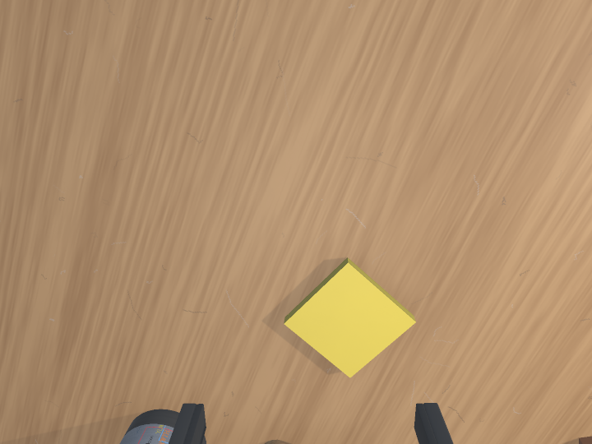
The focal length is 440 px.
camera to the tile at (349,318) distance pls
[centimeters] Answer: 29.1
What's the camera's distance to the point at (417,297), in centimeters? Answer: 29.2
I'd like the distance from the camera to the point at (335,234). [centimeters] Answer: 28.2
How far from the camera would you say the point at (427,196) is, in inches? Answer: 10.6
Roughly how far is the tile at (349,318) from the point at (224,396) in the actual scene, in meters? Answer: 0.117
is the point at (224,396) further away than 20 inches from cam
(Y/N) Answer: N
